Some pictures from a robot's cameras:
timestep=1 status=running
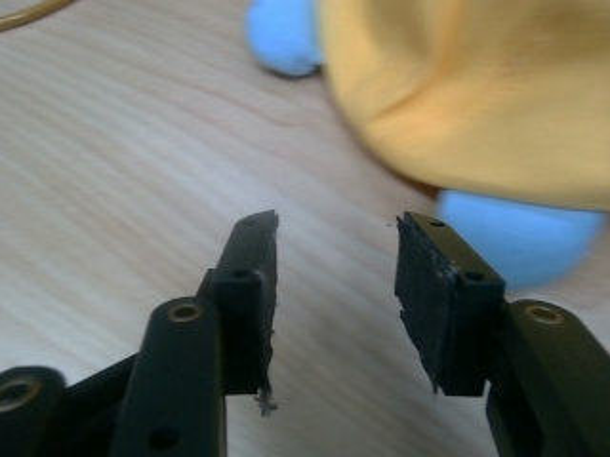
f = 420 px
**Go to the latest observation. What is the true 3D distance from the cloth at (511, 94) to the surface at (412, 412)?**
0.104 m.

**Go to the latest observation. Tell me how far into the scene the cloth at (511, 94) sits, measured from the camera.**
0.132 m.

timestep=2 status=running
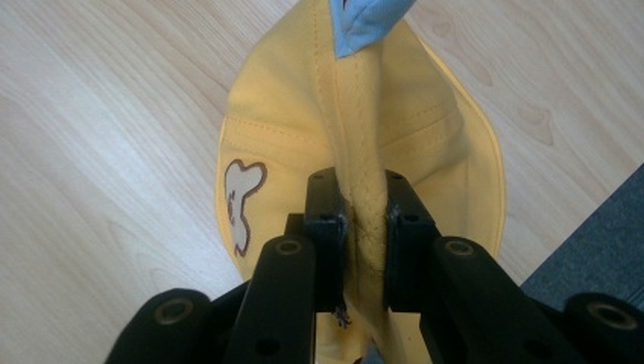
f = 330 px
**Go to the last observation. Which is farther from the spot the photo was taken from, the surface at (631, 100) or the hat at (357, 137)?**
The surface at (631, 100).

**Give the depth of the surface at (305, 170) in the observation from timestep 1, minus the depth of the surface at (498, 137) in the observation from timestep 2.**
-0.093 m.

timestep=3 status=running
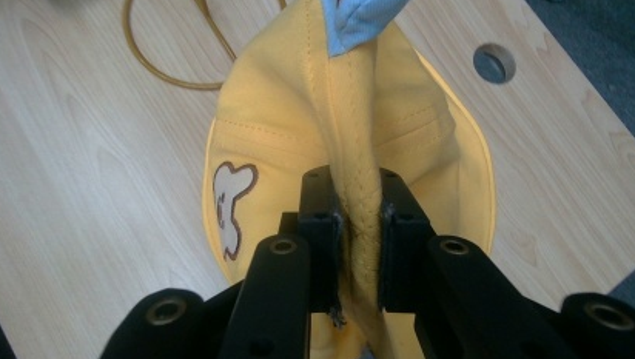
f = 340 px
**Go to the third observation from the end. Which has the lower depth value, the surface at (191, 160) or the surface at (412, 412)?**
The surface at (412, 412).

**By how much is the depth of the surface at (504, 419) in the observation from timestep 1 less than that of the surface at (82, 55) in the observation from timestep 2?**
0.171 m.

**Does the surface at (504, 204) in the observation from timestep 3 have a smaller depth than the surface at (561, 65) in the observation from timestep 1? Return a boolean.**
False

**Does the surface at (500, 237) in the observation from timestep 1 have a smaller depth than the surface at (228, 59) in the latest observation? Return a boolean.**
True

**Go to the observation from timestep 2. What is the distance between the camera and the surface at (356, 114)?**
0.086 m.

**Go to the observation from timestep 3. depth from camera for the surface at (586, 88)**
0.375 m.

